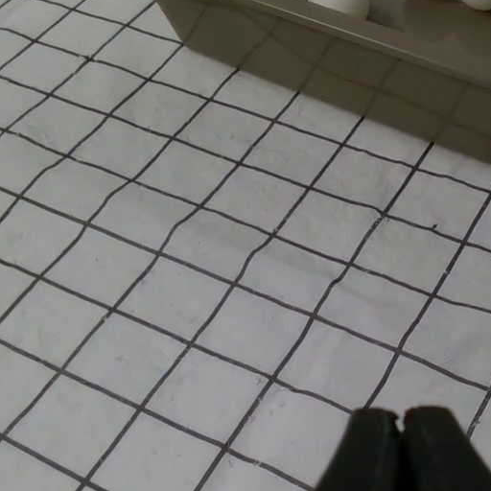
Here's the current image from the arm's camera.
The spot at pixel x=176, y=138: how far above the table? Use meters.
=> about 0.000 m
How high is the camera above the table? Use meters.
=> about 0.359 m
